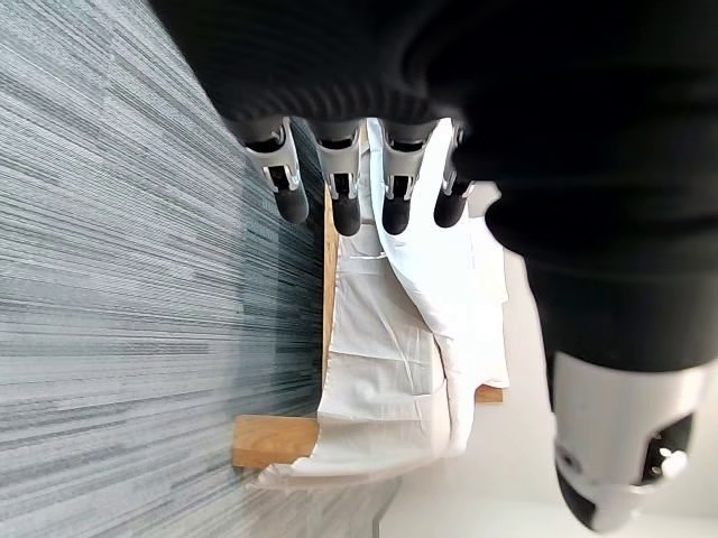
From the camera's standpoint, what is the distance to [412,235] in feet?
2.496

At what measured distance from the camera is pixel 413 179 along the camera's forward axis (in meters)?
0.155

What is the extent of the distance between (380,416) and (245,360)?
39.2 centimetres

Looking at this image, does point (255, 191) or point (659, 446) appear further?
point (255, 191)

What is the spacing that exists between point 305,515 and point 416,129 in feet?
4.269

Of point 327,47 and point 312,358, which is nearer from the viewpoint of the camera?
point 327,47

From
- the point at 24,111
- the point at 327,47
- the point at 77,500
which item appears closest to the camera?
the point at 327,47

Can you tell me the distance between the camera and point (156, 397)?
0.699 m

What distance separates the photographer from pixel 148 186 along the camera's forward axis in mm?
702

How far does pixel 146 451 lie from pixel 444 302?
662mm

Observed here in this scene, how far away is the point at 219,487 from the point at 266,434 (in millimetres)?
159

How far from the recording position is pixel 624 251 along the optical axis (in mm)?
57

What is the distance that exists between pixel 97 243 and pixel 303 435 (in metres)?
0.572

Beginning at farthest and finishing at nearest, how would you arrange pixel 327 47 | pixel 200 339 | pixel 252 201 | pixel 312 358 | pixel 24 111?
pixel 312 358
pixel 252 201
pixel 200 339
pixel 24 111
pixel 327 47

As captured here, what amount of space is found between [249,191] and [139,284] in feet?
1.307

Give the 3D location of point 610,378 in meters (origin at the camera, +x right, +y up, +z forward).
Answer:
(0.048, -0.018, 0.070)

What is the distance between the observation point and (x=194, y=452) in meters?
0.773

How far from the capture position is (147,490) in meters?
0.675

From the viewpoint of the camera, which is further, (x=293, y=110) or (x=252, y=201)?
(x=252, y=201)

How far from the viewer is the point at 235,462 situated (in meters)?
0.864

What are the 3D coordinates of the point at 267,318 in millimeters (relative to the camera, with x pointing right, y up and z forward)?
(-284, -85, 1002)

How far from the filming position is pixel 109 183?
63.5cm

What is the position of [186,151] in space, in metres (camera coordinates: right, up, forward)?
(-0.402, 0.307, 0.785)
